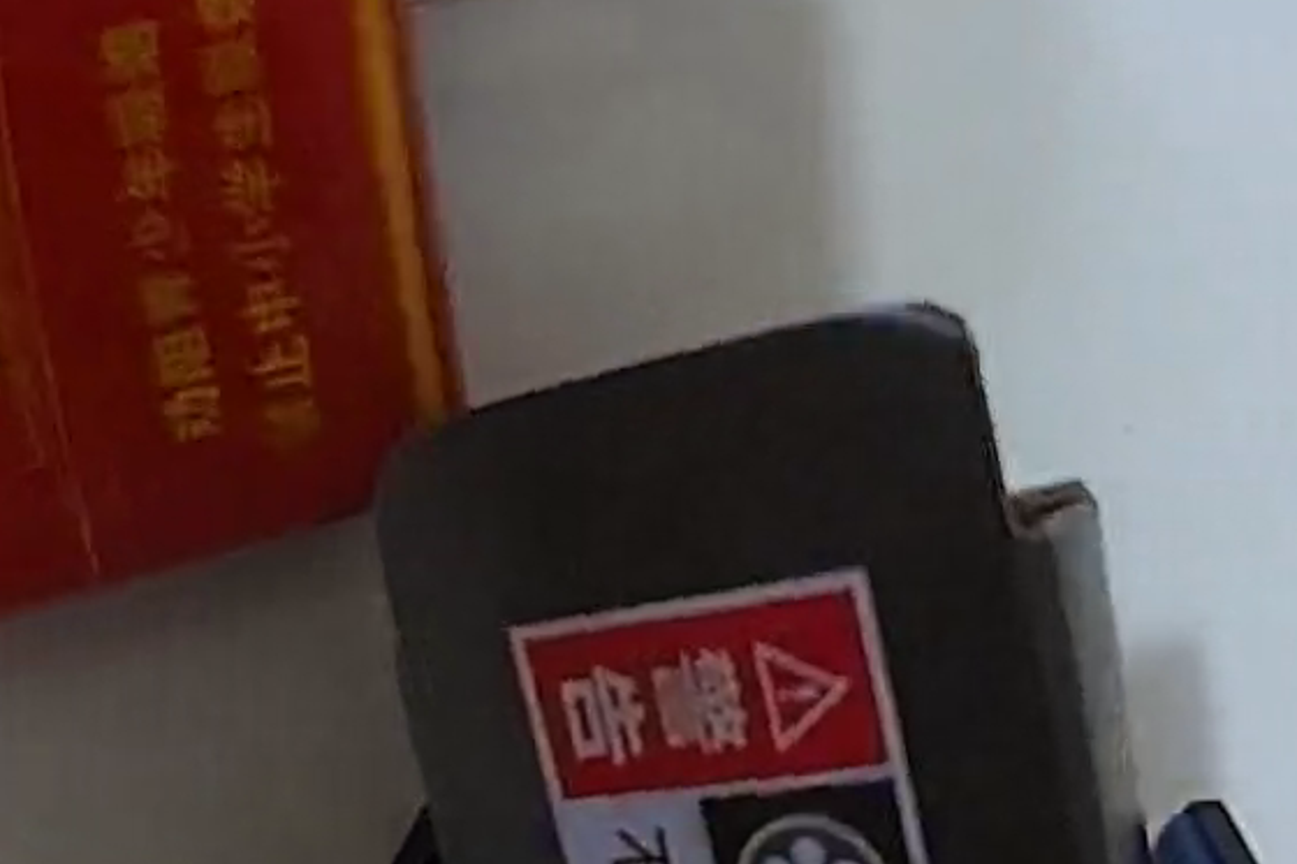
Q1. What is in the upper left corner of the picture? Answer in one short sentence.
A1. It is a red box-like object with yellow Chinese characters on it.

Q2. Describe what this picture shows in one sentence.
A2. A dark gripper part with a red and white warning label is in front of a pale surface, next to a red box-like object with yellow Chinese characters.

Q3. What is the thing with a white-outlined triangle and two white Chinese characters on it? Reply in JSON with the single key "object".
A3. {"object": "warning label"}

